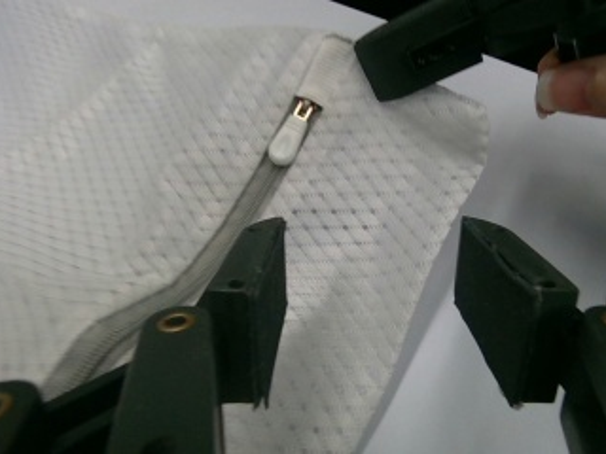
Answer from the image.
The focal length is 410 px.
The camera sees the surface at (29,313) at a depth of 13.8 centimetres.
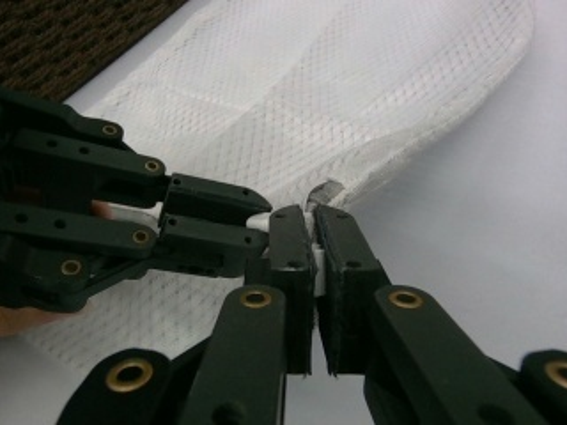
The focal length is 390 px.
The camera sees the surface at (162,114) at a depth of 28.0 centimetres.
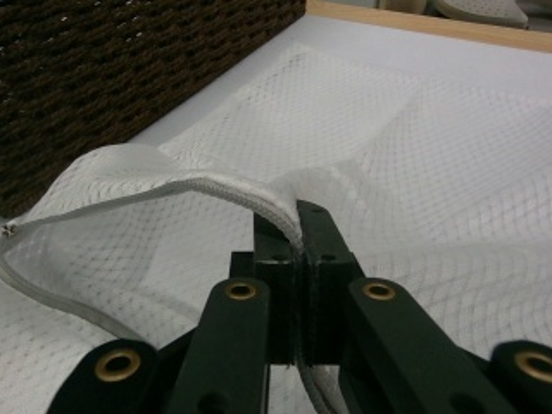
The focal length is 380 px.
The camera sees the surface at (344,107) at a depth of 30.2 centimetres.
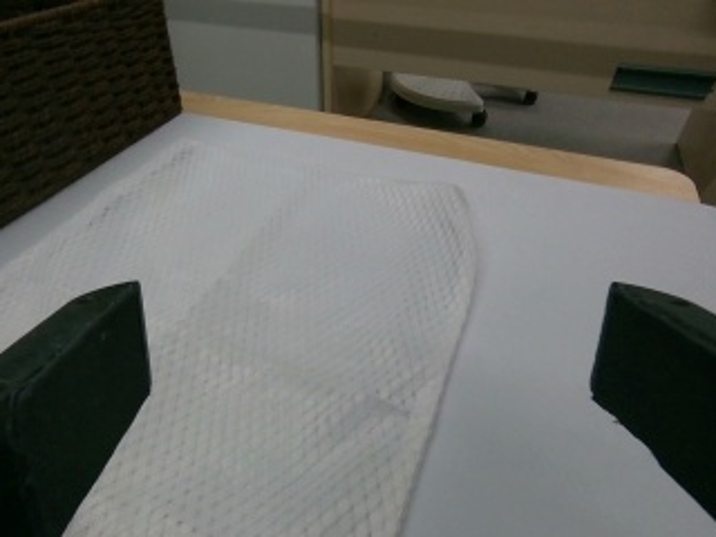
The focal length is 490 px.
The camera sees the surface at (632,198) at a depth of 38.1 centimetres.
